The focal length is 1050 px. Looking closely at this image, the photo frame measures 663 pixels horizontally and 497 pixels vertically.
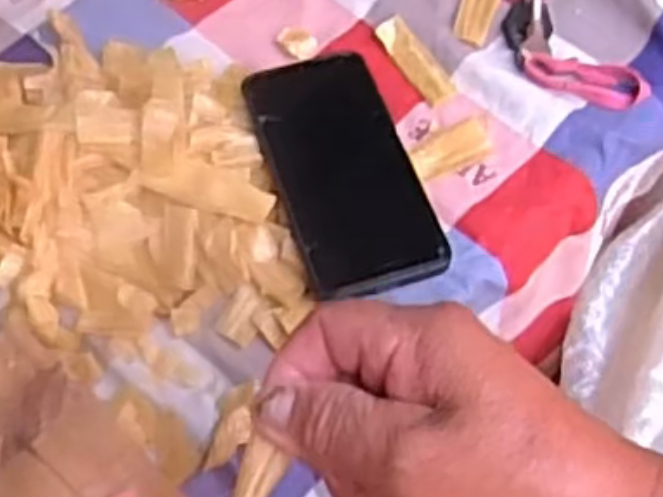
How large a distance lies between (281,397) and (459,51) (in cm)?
35.1

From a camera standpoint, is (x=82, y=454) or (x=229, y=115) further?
(x=229, y=115)

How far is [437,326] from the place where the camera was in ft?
1.098

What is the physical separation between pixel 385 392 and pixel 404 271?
0.757 ft

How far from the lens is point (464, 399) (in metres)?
0.314

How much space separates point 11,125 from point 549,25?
12.82 inches

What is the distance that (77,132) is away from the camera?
0.596 m

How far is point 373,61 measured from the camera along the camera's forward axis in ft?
2.103

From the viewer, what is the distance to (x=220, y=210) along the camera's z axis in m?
0.581

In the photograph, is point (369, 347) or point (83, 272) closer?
point (369, 347)

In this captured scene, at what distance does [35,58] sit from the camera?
66.9 cm

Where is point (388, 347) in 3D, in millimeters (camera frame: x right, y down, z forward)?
(18, 31, 333)

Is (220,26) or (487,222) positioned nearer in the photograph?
(487,222)

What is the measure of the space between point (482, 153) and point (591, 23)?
4.35 inches

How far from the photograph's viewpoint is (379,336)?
0.335 m

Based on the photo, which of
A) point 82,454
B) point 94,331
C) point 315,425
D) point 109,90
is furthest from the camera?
point 109,90

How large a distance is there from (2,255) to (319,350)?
286 mm

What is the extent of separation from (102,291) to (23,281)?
0.041 m

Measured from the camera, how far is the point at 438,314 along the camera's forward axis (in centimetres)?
34.0

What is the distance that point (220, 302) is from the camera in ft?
1.864

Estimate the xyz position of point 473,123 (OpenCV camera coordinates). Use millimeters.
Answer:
(84, -73, 613)

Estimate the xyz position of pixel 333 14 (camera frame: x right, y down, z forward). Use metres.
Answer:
(0.001, -0.147, 0.659)

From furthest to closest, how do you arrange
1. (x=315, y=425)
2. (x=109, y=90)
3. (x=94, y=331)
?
(x=109, y=90) → (x=94, y=331) → (x=315, y=425)
